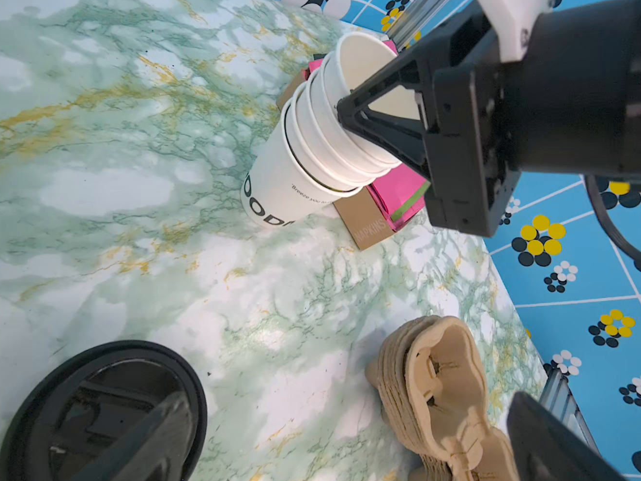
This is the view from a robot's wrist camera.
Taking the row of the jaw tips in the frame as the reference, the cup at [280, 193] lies above it.
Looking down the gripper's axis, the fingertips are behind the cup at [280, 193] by 186 mm.
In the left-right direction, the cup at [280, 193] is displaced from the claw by 51 mm to the left.
